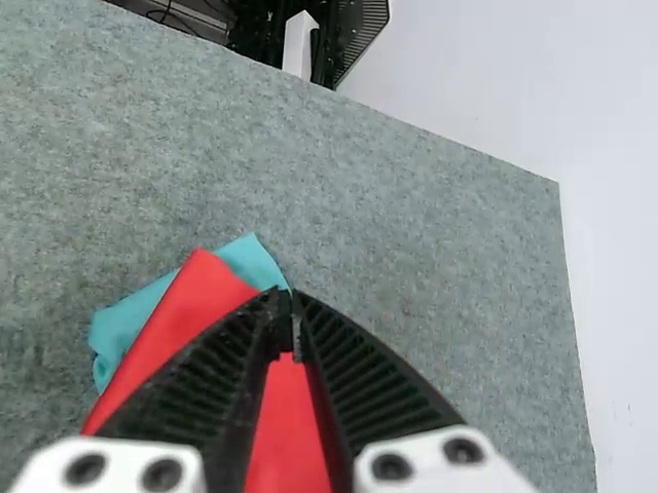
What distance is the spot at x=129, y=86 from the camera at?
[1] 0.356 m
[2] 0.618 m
[1]
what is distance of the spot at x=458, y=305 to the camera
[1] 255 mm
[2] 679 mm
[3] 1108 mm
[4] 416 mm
[4]
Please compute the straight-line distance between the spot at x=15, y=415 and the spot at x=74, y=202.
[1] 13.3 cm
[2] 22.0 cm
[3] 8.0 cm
[1]
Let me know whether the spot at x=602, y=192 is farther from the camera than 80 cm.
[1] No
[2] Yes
[1]
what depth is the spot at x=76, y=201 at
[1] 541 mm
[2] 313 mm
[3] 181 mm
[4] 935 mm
[2]
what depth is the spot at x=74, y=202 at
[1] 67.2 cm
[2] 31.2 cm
[2]
